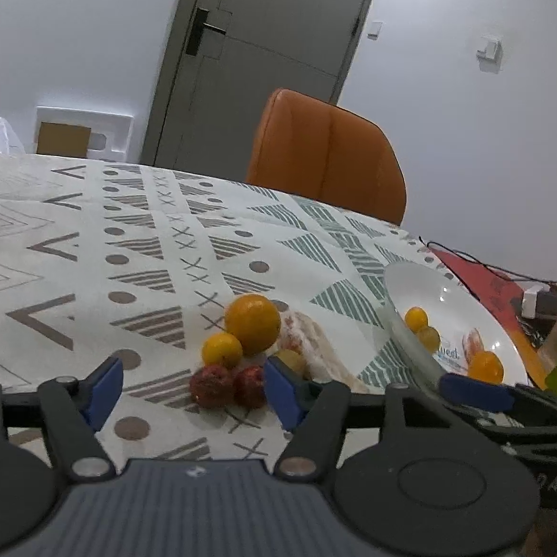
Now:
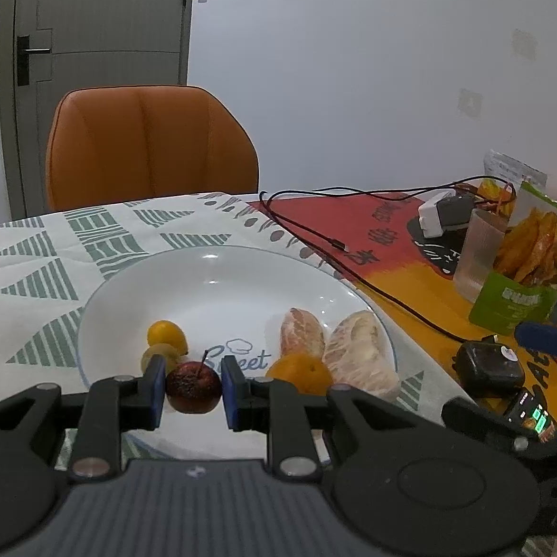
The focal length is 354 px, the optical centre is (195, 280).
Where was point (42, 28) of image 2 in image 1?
[223, 9]
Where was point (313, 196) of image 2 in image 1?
[451, 253]
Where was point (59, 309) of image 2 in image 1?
[331, 275]
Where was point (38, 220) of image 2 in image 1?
[269, 192]
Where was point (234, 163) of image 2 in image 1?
[389, 201]
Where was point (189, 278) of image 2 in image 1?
[418, 286]
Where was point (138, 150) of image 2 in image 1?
[320, 161]
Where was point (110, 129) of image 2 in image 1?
[307, 134]
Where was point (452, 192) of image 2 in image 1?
[546, 288]
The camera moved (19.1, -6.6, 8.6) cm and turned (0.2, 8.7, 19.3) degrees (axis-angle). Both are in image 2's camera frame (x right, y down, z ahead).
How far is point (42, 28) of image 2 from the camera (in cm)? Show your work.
Same point in image 1: (223, 9)
Lens distortion: too large to triangulate
Estimated depth ≈ 112.4 cm
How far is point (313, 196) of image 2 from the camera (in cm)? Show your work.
Same point in image 1: (451, 253)
Lens distortion: too large to triangulate
Estimated depth ≈ 57.9 cm
